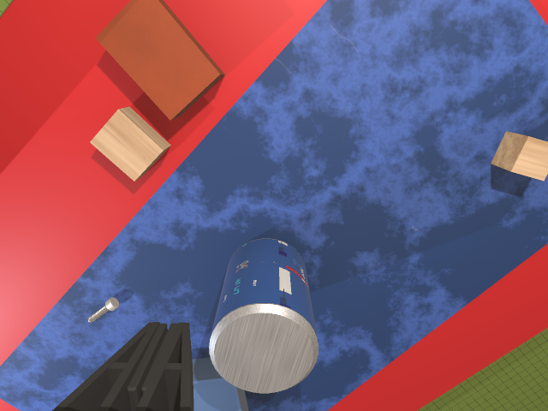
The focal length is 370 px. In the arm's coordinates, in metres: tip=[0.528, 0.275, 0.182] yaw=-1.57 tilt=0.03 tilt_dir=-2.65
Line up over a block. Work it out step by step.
Block: pixel (130, 143)
Spot straight below the gripper: (237, 172)
Offset right in the picture ~ -0.081 m
Offset up in the picture ~ 0.028 m
Picture right, in the arm's axes = (cos(yaw), sin(yaw)) = (cos(-1.57), sin(-1.57)) = (0.001, -1.000)
Picture up, in the arm's axes = (-sin(yaw), cos(yaw)) = (1.000, 0.001)
Move = offset right * picture right + offset up * picture up = -0.081 * (0.001, -1.000) + 0.028 * (1.000, 0.001) = (0.028, 0.081) m
Target = tip + move = (0.528, 0.275) + (0.028, 0.081) = (0.556, 0.356) m
Distance to move = sqrt(0.028**2 + 0.081**2) = 0.086 m
Lined up to begin with (within 0.02 m)? 0.086 >= 0.02, so no
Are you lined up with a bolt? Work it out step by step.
Bolt: pixel (108, 306)
Spot straight below the gripper: (237, 172)
Offset right in the picture ~ -0.124 m
Offset up in the picture ~ -0.128 m
Picture right, in the arm's axes = (cos(yaw), sin(yaw)) = (cos(-1.57), sin(-1.57)) = (0.001, -1.000)
Picture up, in the arm's axes = (-sin(yaw), cos(yaw)) = (1.000, 0.001)
Move = offset right * picture right + offset up * picture up = -0.124 * (0.001, -1.000) + (-0.128) * (1.000, 0.001) = (-0.128, 0.124) m
Target = tip + move = (0.528, 0.275) + (-0.128, 0.124) = (0.400, 0.399) m
Distance to move = sqrt((-0.128)**2 + 0.124**2) = 0.178 m
Lined up (within 0.02 m)? 0.178 >= 0.02, so no
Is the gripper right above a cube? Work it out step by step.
Cube: pixel (522, 155)
Spot straight below the gripper: (237, 172)
Offset right in the picture ~ 0.222 m
Offset up in the picture ~ 0.023 m
Picture right, in the arm's axes = (cos(yaw), sin(yaw)) = (cos(-1.57), sin(-1.57)) = (0.001, -1.000)
Picture up, in the arm's axes = (-sin(yaw), cos(yaw)) = (1.000, 0.001)
Move = offset right * picture right + offset up * picture up = 0.222 * (0.001, -1.000) + 0.023 * (1.000, 0.001) = (0.023, -0.222) m
Target = tip + move = (0.528, 0.275) + (0.023, -0.222) = (0.551, 0.053) m
Distance to move = sqrt(0.023**2 + (-0.222)**2) = 0.223 m
Lined up (within 0.02 m)? 0.223 >= 0.02, so no
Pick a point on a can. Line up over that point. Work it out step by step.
Can: pixel (265, 319)
Spot straight below the gripper: (237, 172)
Offset right in the picture ~ 0.026 m
Offset up in the picture ~ -0.069 m
Picture right, in the arm's axes = (cos(yaw), sin(yaw)) = (cos(-1.57), sin(-1.57)) = (0.001, -1.000)
Picture up, in the arm's axes = (-sin(yaw), cos(yaw)) = (1.000, 0.001)
Move = offset right * picture right + offset up * picture up = 0.026 * (0.001, -1.000) + (-0.069) * (1.000, 0.001) = (-0.069, -0.026) m
Target = tip + move = (0.528, 0.275) + (-0.069, -0.026) = (0.459, 0.249) m
Distance to move = sqrt((-0.069)**2 + (-0.026)**2) = 0.074 m
Lined up to begin with (within 0.02 m)? 0.074 >= 0.02, so no
